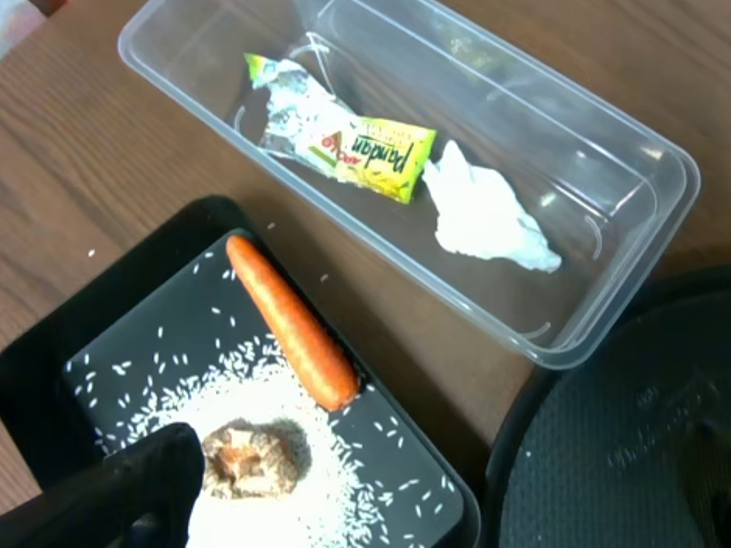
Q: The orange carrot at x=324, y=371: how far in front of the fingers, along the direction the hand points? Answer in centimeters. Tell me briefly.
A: 17.5 centimetres ahead.
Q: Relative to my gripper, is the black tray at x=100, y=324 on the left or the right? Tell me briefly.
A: Left, judging by the image.
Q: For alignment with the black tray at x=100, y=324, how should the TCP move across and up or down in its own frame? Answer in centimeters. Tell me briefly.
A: Shift 22.9 centimetres left and 11.1 centimetres down.
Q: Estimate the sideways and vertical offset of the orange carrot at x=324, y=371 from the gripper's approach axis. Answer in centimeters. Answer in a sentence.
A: It's 7.0 centimetres left and 11.8 centimetres down in the gripper's frame.
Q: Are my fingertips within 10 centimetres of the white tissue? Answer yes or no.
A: No.
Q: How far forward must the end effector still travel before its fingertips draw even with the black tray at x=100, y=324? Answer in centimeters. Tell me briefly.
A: That'd be 21.5 centimetres.
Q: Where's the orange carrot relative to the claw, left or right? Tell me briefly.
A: My answer: left.
